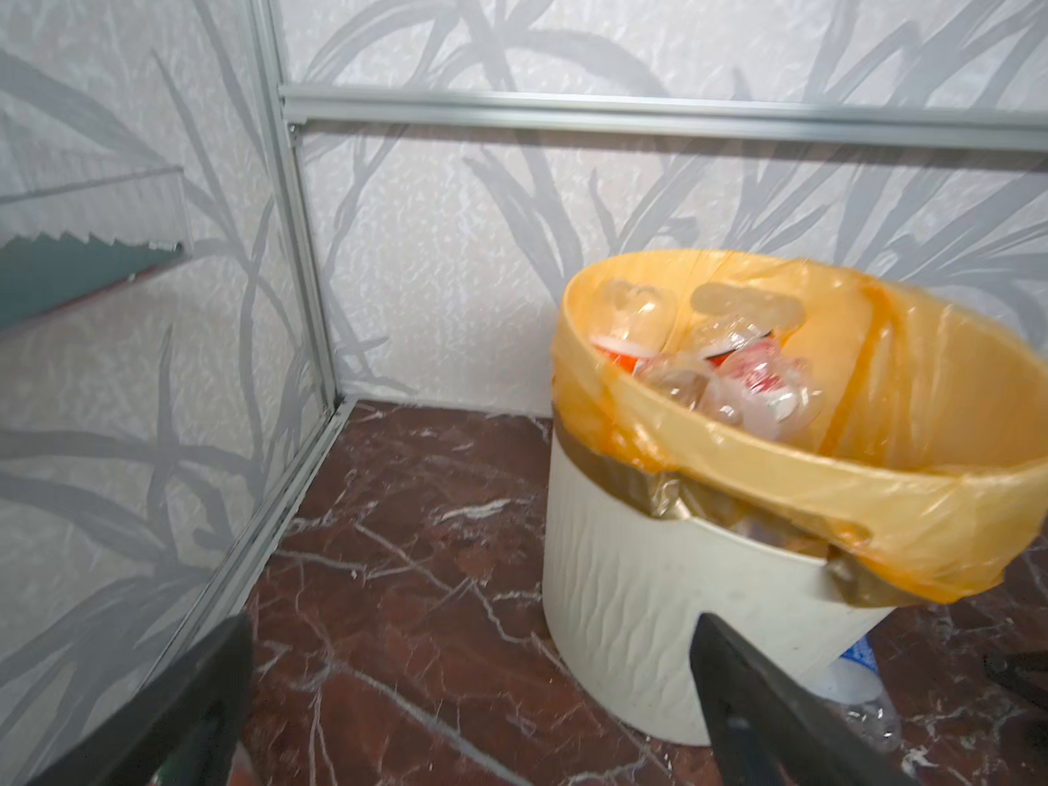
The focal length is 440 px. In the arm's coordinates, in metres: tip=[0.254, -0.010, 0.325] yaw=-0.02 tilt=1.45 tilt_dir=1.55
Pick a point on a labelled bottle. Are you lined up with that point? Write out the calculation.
Labelled bottle: at (849, 689)
Spot straight below the gripper: below the picture
Offset right in the picture ≈ 0.313 m
Offset up in the picture ≈ 0.115 m
Picture right, in the arm's axes = (cos(yaw), sin(yaw)) = (cos(-0.02), sin(-0.02)) = (1.000, -0.020)
Picture up, in the arm's axes = (-sin(yaw), cos(yaw)) = (0.020, 1.000)
Move = offset right * picture right + offset up * picture up = 0.313 * (1.000, -0.020) + 0.115 * (0.020, 1.000) = (0.315, 0.109) m
New position = tip + move = (0.254, -0.010) + (0.315, 0.109) = (0.569, 0.099) m
Distance to move = sqrt(0.315^2 + 0.109^2) = 0.333 m
Lined up (within 0.02 m)? 0.333 >= 0.02, so no
